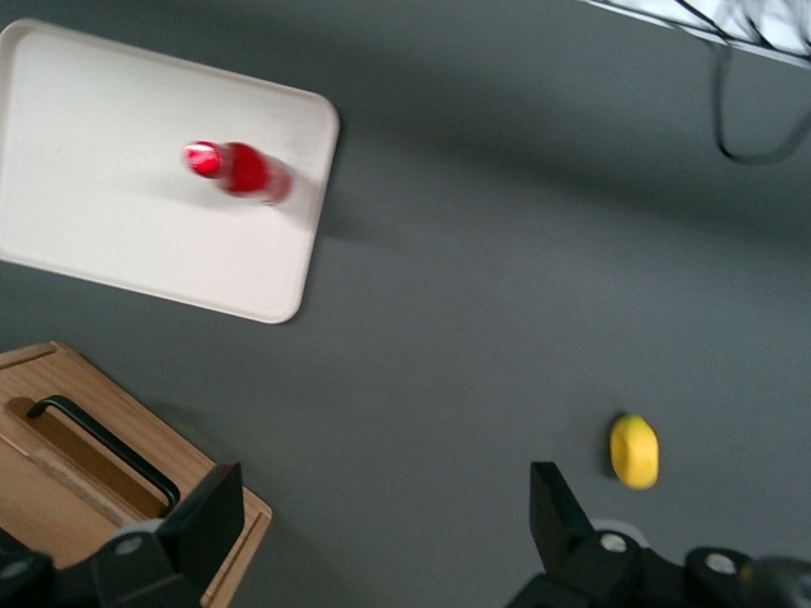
Does the yellow lemon @ (632, 451) surpass 2.8 cm in width? Reply YES or NO. YES.
Which of these two is further from the camera: the coke bottle @ (238, 170), the cream tray @ (114, 215)? Answer in a sentence. Comparing the coke bottle @ (238, 170) with the cream tray @ (114, 215), the object at greater depth is the cream tray.
how far between the coke bottle @ (238, 170) and the yellow lemon @ (632, 451)
(in centimetres) Answer in a sentence. Going straight from the coke bottle @ (238, 170) to the yellow lemon @ (632, 451) covers 52.3 cm.
How much distance separates the camera from the wooden drawer cabinet @ (76, 470)? (in centimetres) Answer in a sentence. The wooden drawer cabinet @ (76, 470) is at a depth of 44.5 cm.
how long is the yellow lemon @ (632, 451)
(in centimetres) Answer in a sentence. Based on the photo, the length of the yellow lemon @ (632, 451) is estimated at 8.8 cm.
